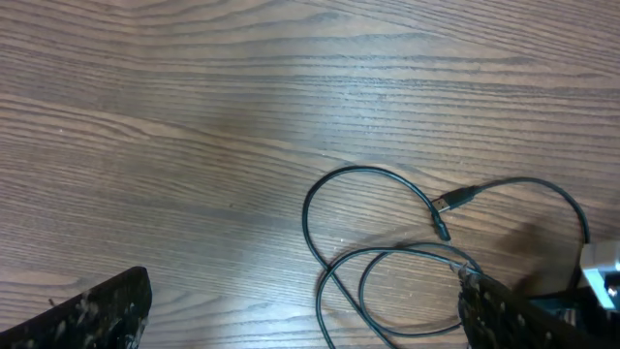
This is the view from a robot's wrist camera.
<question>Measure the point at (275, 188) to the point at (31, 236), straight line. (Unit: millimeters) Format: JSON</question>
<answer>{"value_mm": 233}</answer>
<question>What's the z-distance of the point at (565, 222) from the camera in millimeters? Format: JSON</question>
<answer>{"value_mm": 326}</answer>
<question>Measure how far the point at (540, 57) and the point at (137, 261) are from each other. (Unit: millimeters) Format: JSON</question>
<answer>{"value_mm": 429}</answer>
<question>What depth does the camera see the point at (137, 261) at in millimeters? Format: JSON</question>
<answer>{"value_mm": 304}</answer>
